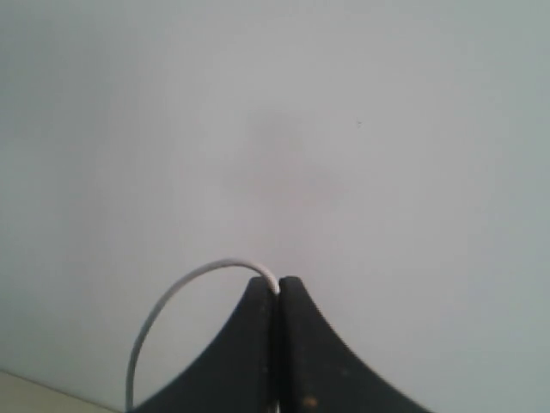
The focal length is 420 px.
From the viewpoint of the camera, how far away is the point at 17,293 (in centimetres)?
72.9

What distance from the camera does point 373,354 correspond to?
0.549 metres

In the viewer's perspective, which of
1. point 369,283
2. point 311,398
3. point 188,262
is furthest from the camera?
point 188,262

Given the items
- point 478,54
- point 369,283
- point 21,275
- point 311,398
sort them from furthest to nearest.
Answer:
point 21,275 > point 369,283 > point 478,54 > point 311,398

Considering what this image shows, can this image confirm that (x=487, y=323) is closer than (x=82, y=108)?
Yes

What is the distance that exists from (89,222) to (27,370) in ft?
1.116

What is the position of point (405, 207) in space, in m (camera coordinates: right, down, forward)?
(0.153, 0.022, 0.496)

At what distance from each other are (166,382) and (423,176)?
1.653ft

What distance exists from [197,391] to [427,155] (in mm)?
455

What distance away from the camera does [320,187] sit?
523 millimetres

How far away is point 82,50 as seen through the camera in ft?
1.914

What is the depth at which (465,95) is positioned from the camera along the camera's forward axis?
0.454 m

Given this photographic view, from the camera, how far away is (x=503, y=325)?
0.486m

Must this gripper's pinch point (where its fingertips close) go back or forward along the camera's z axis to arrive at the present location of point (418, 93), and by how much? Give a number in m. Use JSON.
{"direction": "forward", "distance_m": 0.347}

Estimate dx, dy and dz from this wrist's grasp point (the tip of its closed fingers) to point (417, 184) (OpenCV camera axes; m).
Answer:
(0.165, -0.037, 0.366)

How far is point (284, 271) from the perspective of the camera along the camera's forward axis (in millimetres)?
563

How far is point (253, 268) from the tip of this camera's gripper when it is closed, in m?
0.463

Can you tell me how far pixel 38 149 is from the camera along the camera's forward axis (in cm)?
64.8

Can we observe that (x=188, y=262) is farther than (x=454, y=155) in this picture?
Yes

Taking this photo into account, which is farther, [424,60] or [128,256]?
[128,256]

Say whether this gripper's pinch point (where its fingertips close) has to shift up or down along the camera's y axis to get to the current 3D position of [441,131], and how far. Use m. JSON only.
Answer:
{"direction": "up", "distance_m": 0.095}

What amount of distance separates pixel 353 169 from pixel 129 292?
0.393 meters

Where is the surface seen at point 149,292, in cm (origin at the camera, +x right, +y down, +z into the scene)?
(-18.7, 15.5, 64.0)

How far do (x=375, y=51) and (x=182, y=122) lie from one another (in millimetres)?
259

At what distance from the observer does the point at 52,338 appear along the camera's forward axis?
726 mm

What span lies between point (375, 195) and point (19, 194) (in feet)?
1.817

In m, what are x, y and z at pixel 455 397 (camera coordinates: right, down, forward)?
(0.222, 0.255, 0.525)
